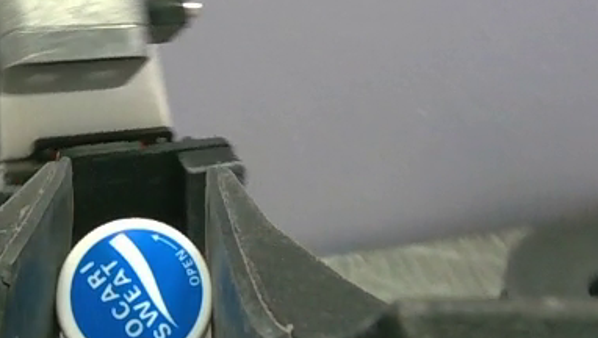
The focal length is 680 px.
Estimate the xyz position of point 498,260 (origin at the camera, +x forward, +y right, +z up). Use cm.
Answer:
(83.2, 21.6, -9.9)

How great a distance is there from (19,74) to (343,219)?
675mm

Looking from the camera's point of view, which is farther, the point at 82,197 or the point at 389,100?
the point at 389,100

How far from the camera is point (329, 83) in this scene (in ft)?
2.337

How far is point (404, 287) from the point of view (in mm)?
807

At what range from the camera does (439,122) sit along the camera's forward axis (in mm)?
775

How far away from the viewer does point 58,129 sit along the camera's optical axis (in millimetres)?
212

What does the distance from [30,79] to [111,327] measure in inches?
3.65

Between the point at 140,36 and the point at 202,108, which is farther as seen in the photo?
the point at 202,108

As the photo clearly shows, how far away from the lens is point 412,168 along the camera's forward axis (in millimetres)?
807

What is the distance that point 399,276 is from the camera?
81.6cm

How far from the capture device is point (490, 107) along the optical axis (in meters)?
0.775

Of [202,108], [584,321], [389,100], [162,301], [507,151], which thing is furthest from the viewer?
[507,151]

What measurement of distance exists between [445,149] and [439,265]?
0.134m

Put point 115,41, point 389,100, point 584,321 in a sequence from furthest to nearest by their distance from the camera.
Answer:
point 389,100
point 115,41
point 584,321

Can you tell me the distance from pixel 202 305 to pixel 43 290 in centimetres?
3.2

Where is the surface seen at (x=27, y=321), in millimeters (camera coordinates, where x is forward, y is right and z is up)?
(100, -41, -23)

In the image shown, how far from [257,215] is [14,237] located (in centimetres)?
3.9

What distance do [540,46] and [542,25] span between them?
0.023 metres

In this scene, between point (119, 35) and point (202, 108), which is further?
point (202, 108)

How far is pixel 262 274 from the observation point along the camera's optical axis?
0.089 metres

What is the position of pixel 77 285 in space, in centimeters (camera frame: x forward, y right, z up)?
(12.6, -4.2, -2.2)

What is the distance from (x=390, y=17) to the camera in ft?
2.228
